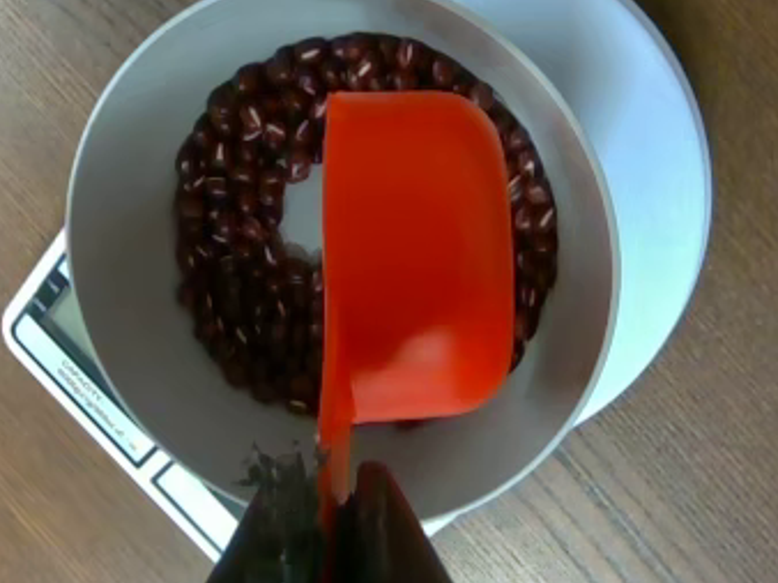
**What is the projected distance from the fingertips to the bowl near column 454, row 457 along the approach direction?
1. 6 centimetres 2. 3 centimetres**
1

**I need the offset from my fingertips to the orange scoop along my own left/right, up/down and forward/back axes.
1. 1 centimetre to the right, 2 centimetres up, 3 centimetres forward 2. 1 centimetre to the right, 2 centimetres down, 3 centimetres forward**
1

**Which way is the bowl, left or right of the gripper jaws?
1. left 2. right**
2

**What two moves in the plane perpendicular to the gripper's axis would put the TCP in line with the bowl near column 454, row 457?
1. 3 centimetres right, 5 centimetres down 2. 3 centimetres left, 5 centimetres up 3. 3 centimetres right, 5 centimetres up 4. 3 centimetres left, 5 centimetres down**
1

